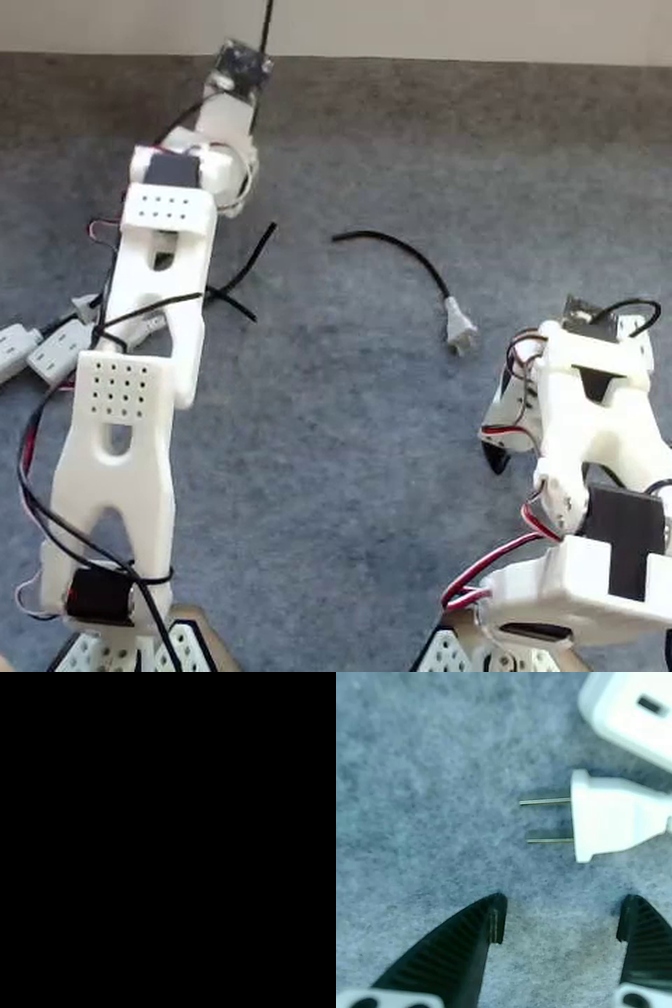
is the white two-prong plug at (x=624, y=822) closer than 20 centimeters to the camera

yes

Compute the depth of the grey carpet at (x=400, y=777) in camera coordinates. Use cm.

9.8 centimeters

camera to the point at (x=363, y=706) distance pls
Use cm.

8.7 centimeters

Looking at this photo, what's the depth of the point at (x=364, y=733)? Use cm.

9.2 centimeters

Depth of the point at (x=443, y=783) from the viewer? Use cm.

9.8 centimeters

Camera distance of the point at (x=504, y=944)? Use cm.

13.8 centimeters

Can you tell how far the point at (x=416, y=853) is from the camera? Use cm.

11.3 centimeters

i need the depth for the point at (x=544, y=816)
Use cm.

10.3 centimeters

